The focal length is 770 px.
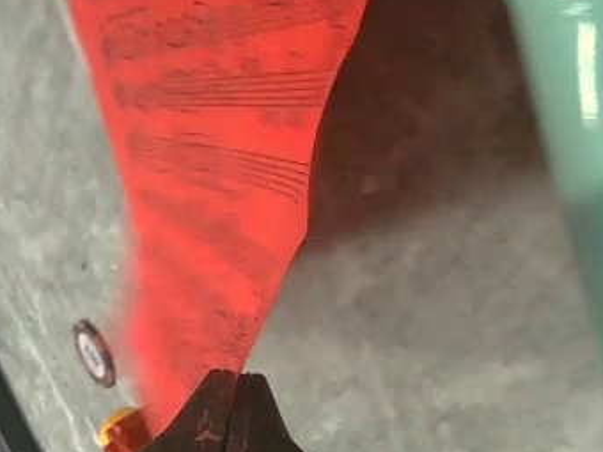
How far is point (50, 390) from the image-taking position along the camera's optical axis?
0.515m

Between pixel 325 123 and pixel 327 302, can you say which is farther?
pixel 327 302

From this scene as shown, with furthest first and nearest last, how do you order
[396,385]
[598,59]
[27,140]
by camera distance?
[27,140] → [396,385] → [598,59]

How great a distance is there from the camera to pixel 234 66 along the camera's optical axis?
0.195 meters

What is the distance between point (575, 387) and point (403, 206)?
59 mm

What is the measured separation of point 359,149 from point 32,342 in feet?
1.222

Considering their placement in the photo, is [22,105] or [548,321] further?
[22,105]

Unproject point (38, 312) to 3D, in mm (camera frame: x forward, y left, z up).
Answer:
(466, 163, -54)

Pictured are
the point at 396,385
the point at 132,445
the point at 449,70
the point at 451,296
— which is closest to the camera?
the point at 449,70

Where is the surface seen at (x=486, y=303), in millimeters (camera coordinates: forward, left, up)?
(183, -44, -19)

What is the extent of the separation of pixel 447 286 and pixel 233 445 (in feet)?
0.346

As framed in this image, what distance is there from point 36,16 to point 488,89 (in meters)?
0.221

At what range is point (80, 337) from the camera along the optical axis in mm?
413

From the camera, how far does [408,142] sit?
0.185 meters

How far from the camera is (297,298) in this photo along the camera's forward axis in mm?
243

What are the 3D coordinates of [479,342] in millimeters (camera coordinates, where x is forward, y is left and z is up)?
(189, -44, -29)

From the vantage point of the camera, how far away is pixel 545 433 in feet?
0.601

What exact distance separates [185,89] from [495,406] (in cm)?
11.9

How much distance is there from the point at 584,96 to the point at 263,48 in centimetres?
9.0

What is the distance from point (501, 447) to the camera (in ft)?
0.643

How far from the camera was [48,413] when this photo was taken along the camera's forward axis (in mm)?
537

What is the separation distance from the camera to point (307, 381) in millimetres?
256

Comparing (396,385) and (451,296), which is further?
(396,385)
